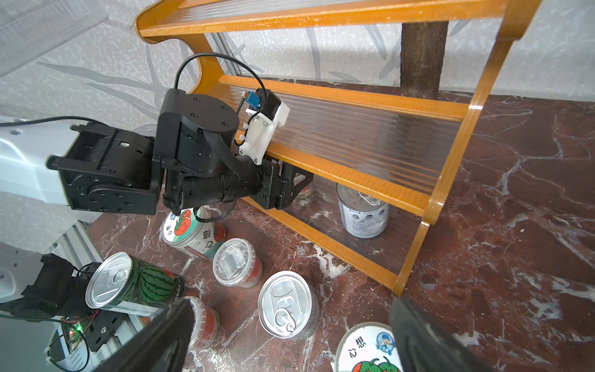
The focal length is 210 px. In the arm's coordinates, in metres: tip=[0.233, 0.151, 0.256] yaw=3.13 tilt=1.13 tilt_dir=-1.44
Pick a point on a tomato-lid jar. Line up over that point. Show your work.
Tomato-lid jar: at (367, 349)
Going straight down, the gripper lands at: (346, 341)
Gap right in the image: about 0.027 m
Gap up in the image: about -0.011 m
Image right, in the arm's axes = (cos(yaw), sin(yaw)) = (cos(3.13), sin(3.13)) = (-1.000, 0.012)
Image up, in the arm's axes = (-sin(yaw), cos(yaw)) = (-0.012, -1.000)
Move = gap right * image right + gap up * image up = 0.027 * (-1.000, 0.012) + (-0.011) * (-0.012, -1.000) = (-0.027, 0.011) m
Goal = tip + move = (0.233, 0.151) + (-0.027, 0.011) = (0.206, 0.162) m
Distance to move = sqrt((-0.027)^2 + 0.011^2) = 0.029 m
Lined up before the move (within 0.02 m)? 0.029 >= 0.02, so no
